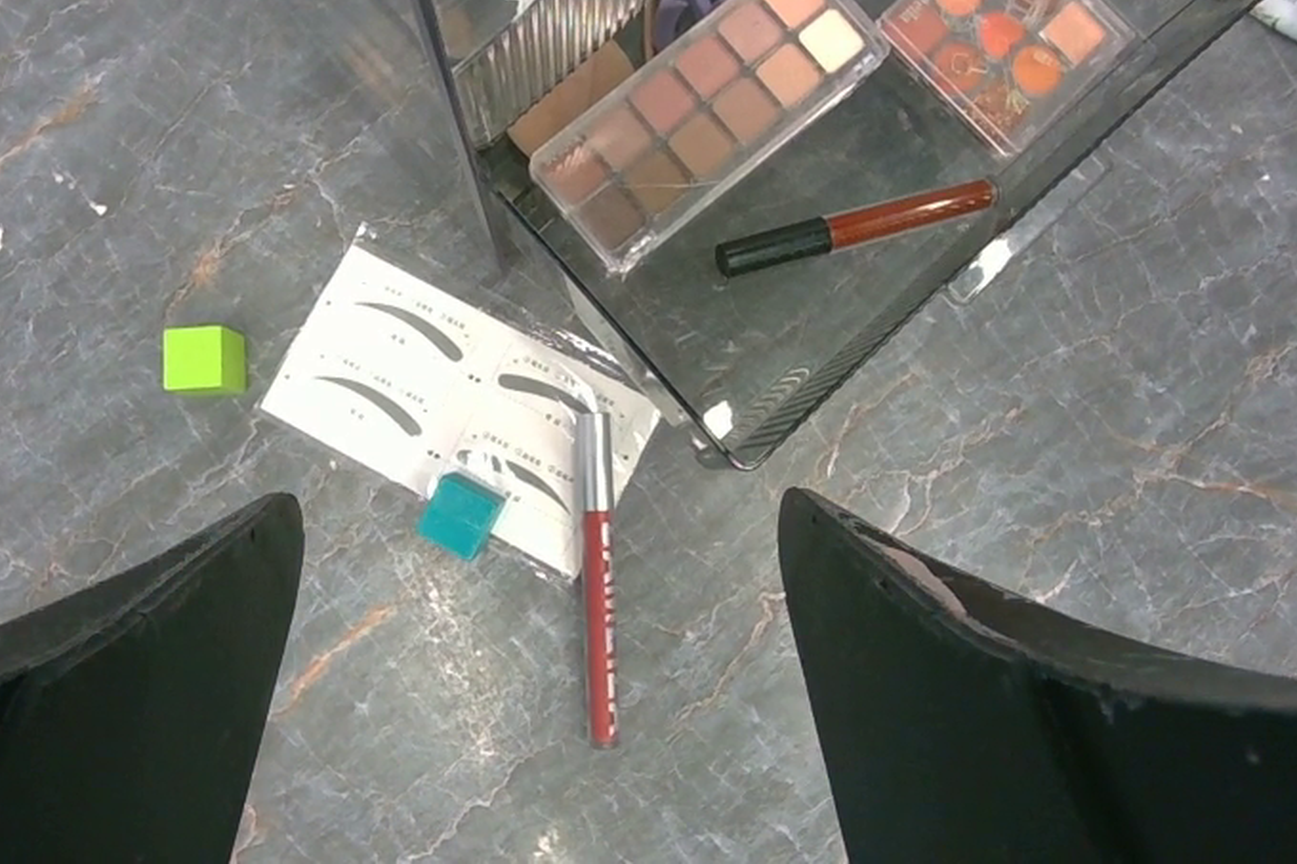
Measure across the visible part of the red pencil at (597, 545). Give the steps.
Physical size: about 13.0 cm
Endpoints: (593, 412), (603, 744)
Size in pixels = sqrt((603 - 593)^2 + (744 - 412)^2) = 332 px
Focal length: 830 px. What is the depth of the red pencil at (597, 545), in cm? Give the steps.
Depth = focal length * physical size / size in pixels = 830 * 13.0 / 332 = 32.5 cm
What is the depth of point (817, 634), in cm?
12.7
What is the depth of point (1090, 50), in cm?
29.8
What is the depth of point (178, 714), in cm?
9.8
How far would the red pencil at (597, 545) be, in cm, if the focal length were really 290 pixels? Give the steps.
Depth = focal length * physical size / size in pixels = 290 * 13.0 / 332 = 11.4 cm
